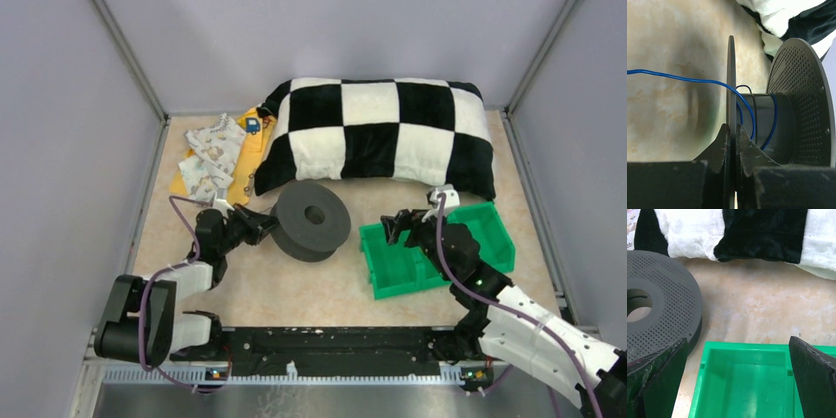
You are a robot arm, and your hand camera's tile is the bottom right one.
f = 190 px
[INFO] the green tray at 746,383 depth value (cm): 30
